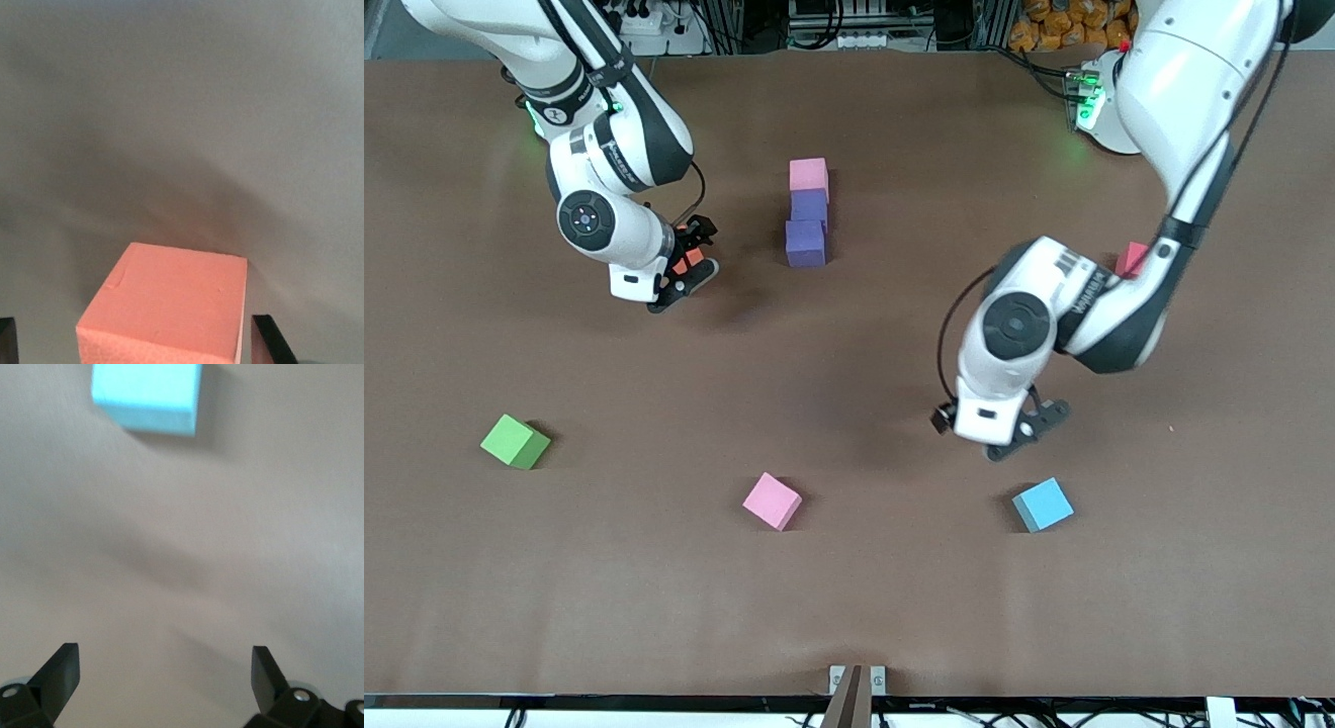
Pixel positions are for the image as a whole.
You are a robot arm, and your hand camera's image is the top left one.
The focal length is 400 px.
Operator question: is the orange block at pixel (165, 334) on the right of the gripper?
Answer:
Yes.
